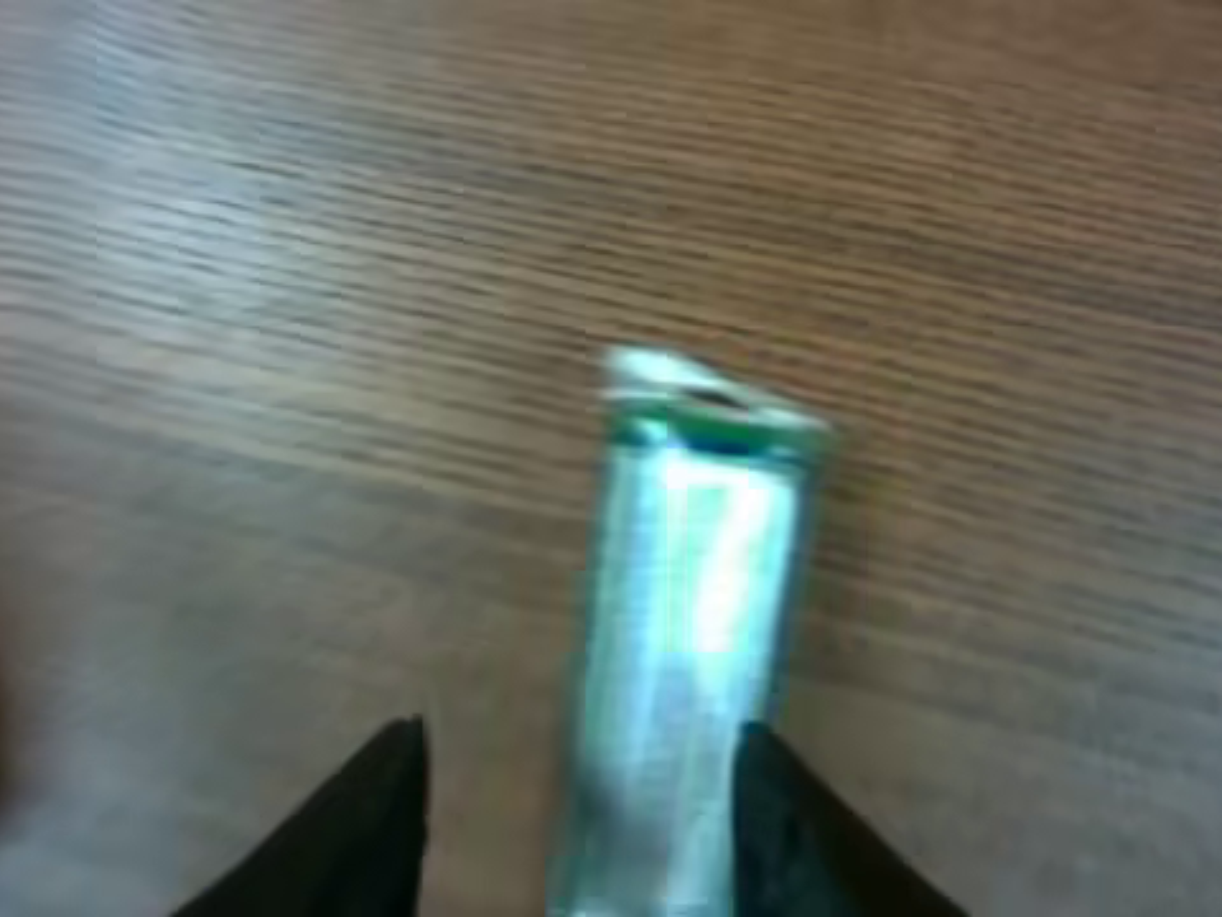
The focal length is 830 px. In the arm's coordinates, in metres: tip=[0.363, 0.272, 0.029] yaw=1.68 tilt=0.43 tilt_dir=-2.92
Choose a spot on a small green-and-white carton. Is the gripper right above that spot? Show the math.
Small green-and-white carton: pixel (693, 640)
Spot straight below the gripper: (590, 673)
Offset right in the image ≈ 0.014 m
Offset up in the image ≈ 0.012 m
Image right, in the arm's axes = (cos(yaw), sin(yaw)) = (cos(1.68), sin(1.68)) = (-0.109, 0.994)
Image up, in the arm's axes = (-sin(yaw), cos(yaw)) = (-0.994, -0.109)
Move = offset right × image right + offset up × image up = 0.014 × (-0.109, 0.994) + 0.012 × (-0.994, -0.109) = (-0.013, 0.013) m
Goal = tip + move = (0.363, 0.272) + (-0.013, 0.013) = (0.350, 0.285) m
Distance to move = √((-0.013)² + 0.013²) = 0.018 m
Lined up (within 0.02 m)? 0.018 < 0.02, so yes
